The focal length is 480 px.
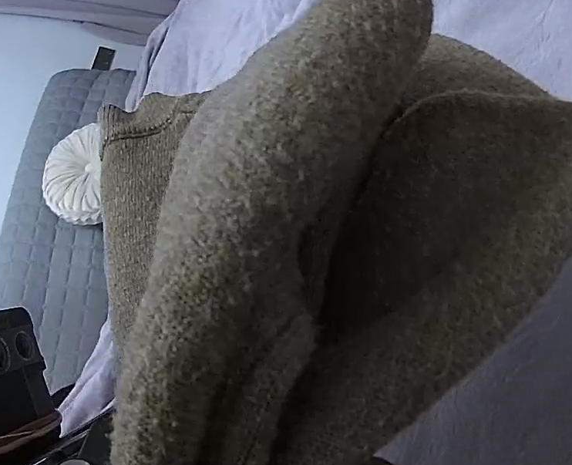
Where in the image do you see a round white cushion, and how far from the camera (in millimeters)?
(74, 187), 1378 millimeters

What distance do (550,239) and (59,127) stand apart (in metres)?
1.808

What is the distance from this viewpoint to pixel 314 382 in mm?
73

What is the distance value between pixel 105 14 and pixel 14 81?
56.3 cm

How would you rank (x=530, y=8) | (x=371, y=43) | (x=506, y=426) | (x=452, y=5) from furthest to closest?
(x=452, y=5)
(x=530, y=8)
(x=506, y=426)
(x=371, y=43)

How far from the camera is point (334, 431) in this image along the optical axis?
6.9cm

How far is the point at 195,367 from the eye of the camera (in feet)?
0.201

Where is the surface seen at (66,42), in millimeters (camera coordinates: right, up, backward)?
(-1039, 952, -2012)

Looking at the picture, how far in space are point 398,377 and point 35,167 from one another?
5.641 ft

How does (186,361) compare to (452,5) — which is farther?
(452,5)

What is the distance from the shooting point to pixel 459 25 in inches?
11.08

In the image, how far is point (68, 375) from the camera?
1.237 metres

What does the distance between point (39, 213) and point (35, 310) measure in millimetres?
344

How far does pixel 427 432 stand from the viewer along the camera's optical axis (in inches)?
9.17

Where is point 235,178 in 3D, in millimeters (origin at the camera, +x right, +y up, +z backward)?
(-6, 7, -61)

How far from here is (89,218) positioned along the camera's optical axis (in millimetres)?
1367

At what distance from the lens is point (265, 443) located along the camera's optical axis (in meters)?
0.064

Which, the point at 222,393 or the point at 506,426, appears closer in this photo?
the point at 222,393
